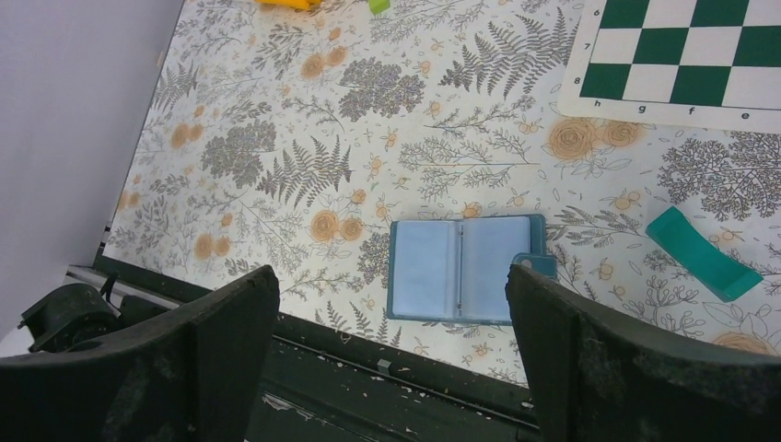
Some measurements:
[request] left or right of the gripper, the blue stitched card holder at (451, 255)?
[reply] Right
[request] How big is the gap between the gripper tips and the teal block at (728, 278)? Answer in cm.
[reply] 28.0 cm
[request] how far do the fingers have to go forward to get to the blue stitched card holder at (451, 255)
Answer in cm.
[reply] 14.6 cm
